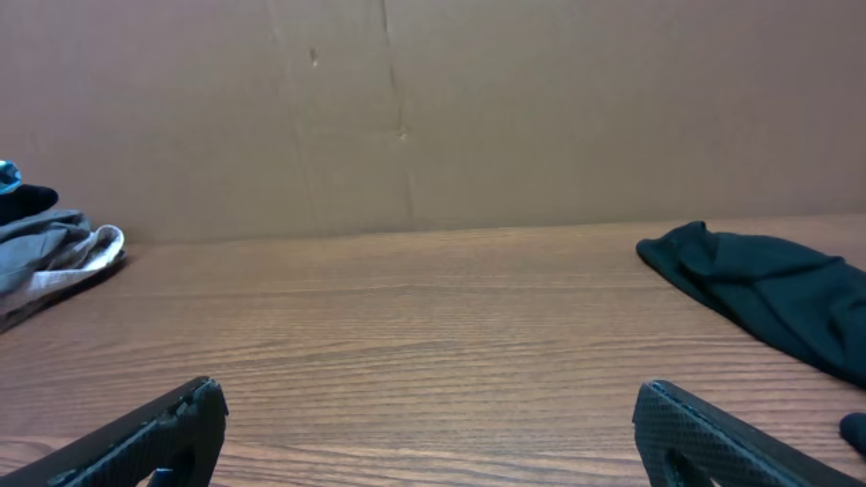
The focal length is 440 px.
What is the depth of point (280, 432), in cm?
33.1
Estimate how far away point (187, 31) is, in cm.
56.7
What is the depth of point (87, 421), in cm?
36.1
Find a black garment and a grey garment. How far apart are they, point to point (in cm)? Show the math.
Black garment: at (786, 290), depth ≈ 36.9 cm
Grey garment: at (46, 234), depth ≈ 54.5 cm
Offset across the image ≈ 78.5 cm
Depth offset = 54.5 - 36.9 = 17.6 cm
Total distance = √(offset across the image² + depth offset²) = √(78.5² + 17.6²) = 80.4 cm
